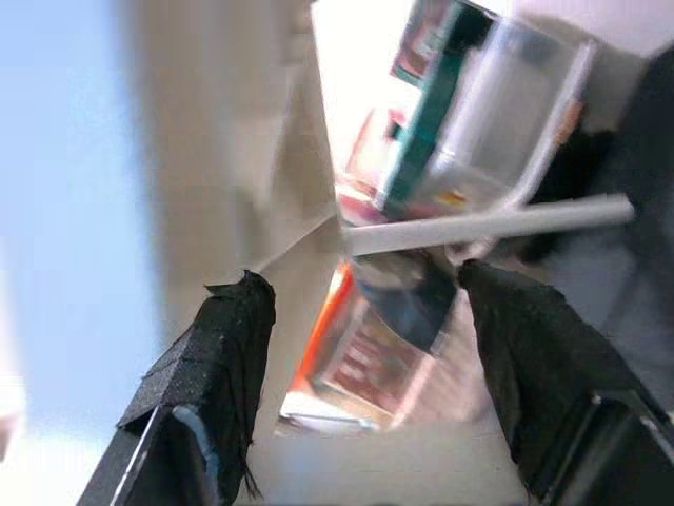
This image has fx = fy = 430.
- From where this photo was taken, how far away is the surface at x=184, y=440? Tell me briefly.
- Looks like 2.5 inches.
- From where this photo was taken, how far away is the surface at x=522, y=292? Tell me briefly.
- Looks like 3.2 inches.
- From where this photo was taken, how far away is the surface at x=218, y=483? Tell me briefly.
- Looks like 2.7 inches.
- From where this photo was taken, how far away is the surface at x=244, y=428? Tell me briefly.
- Looks like 3.2 inches.
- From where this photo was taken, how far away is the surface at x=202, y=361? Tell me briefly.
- Looks like 2.7 inches.
